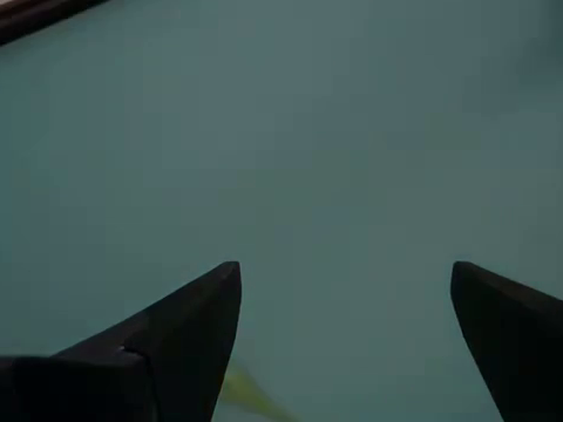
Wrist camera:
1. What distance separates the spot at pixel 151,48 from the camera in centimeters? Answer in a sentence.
I'd estimate 39.7 cm.
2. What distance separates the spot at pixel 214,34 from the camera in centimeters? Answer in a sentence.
I'd estimate 41.7 cm.
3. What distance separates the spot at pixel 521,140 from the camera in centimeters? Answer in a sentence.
I'd estimate 49.6 cm.
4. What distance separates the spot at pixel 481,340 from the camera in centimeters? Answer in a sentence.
I'd estimate 8.7 cm.
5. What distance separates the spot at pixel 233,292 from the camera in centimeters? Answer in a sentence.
I'd estimate 10.3 cm.
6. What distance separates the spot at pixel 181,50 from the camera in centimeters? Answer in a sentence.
I'd estimate 40.4 cm.
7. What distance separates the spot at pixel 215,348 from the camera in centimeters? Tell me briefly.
Depth: 9.0 cm.
